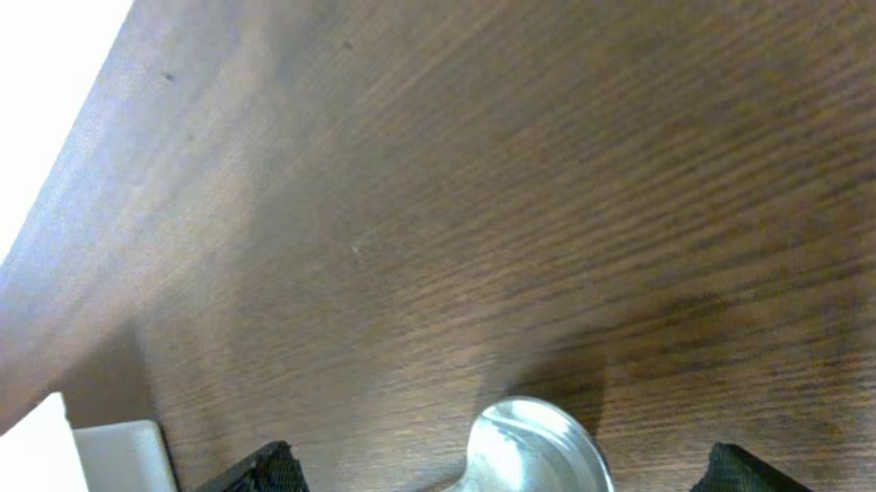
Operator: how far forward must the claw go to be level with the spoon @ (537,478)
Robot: 0.028 meters.
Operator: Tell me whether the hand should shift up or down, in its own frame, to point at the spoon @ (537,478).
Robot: Down.
